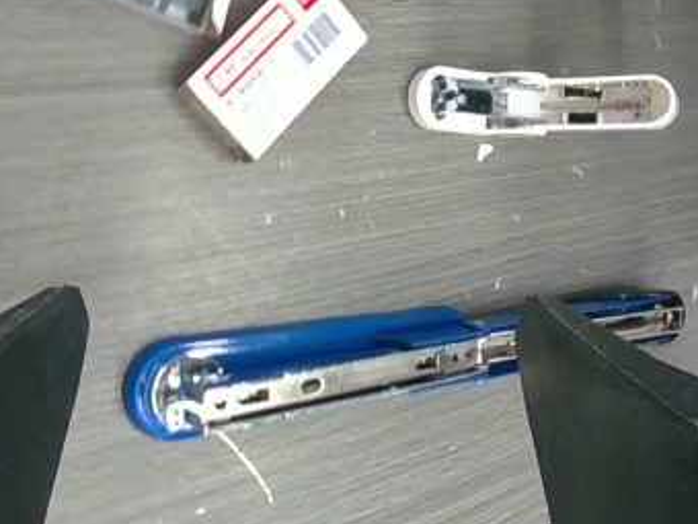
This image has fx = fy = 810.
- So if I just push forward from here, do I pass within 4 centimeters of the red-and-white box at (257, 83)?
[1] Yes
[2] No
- 2
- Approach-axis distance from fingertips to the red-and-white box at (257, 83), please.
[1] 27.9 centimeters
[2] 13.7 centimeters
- 2
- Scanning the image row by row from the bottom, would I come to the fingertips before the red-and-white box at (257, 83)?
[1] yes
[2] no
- 1
